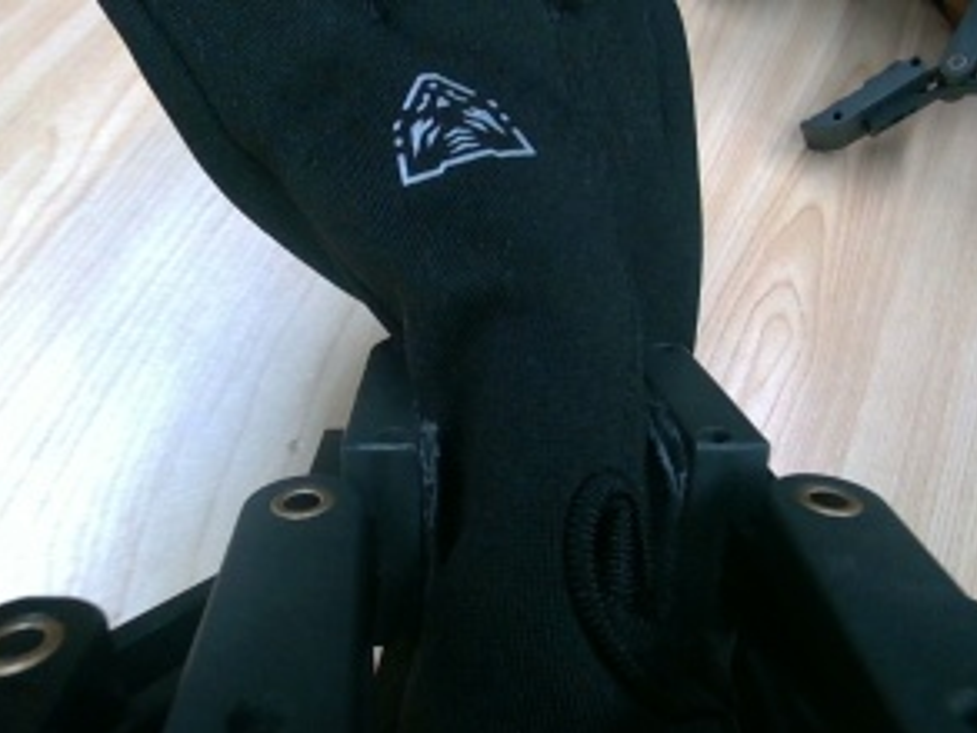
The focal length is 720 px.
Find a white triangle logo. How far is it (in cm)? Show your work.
Position in the image: (461, 128)
Endpoints: (394, 134), (501, 108)
Size in the image = √((501 - 394)² + (134 - 108)²) = 110 px
Physical size ≈ 1.5 cm
Depth = focal length × physical size / size in the image = 720 × 1.5 / 110 = 9.8 cm
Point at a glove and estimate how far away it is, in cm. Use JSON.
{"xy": [498, 201], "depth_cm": 9.3}
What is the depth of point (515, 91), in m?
0.10
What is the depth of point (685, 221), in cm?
12.0
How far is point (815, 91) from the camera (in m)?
0.29
